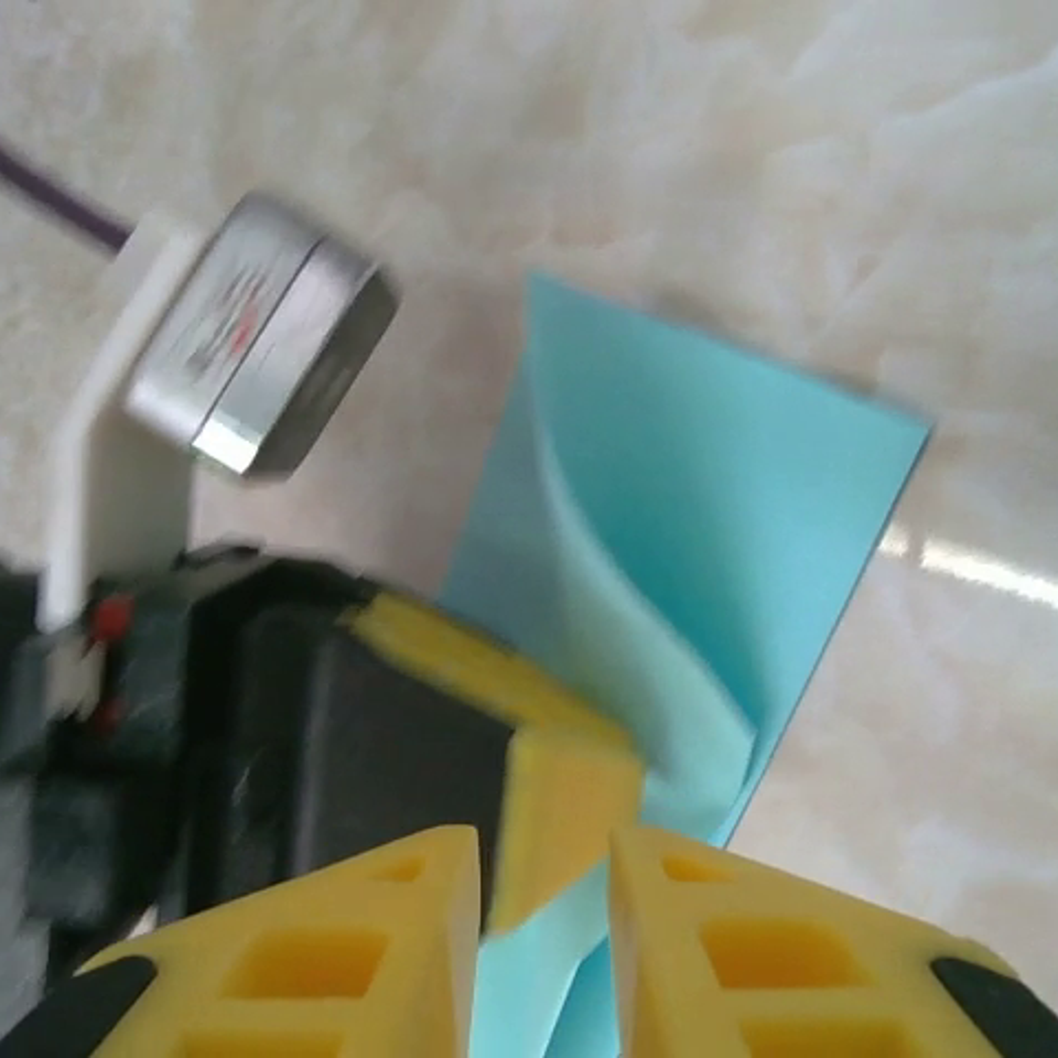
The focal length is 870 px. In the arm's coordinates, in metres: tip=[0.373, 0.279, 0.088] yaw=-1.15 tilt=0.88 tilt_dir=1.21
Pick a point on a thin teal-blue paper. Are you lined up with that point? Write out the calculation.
Thin teal-blue paper: at (684, 501)
Going straight down, the gripper lands at: (834, 779)
Offset right in the image ≈ -0.027 m
Offset up in the image ≈ 0.052 m
Image right, in the arm's axes = (cos(yaw), sin(yaw)) = (cos(-1.15), sin(-1.15)) = (0.408, -0.913)
Image up, in the arm's axes = (-sin(yaw), cos(yaw)) = (0.913, 0.408)
Move = offset right · image right + offset up · image up = -0.027 · (0.408, -0.913) + 0.052 · (0.913, 0.408) = (0.036, 0.046) m
New position = tip + move = (0.373, 0.279) + (0.036, 0.046) = (0.409, 0.325) m
Distance to move = √(0.036² + 0.046²) = 0.058 m
Lined up (within 0.02 m)? 0.058 ≥ 0.02, so no
